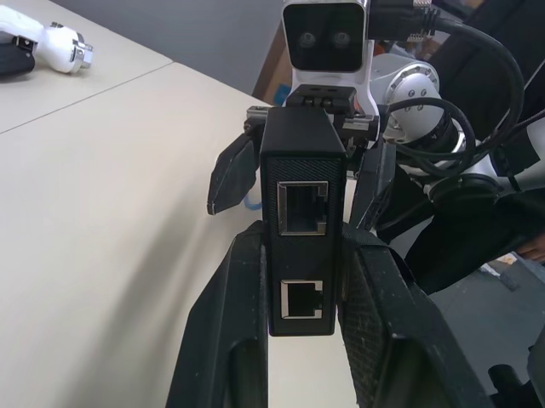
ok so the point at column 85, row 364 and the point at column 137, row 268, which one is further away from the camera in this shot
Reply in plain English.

The point at column 137, row 268 lies farther out.

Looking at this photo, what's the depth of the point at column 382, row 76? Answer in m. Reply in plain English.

I'd estimate 0.266m.

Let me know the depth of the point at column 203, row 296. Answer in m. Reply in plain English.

0.070m or so.

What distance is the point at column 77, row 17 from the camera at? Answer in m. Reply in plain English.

Roughly 0.571m from the viewpoint.

